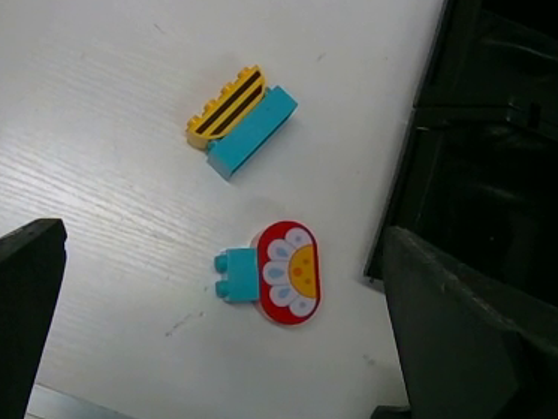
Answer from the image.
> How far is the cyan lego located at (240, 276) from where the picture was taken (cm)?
Its depth is about 36.0 cm.
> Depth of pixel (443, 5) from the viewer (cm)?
Approximately 41.8 cm.
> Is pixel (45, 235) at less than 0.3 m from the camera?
yes
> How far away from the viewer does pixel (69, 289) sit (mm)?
369 mm, roughly.
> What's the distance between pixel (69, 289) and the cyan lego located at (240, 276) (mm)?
Estimated: 110 mm.
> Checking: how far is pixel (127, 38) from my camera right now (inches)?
About 15.6 in.
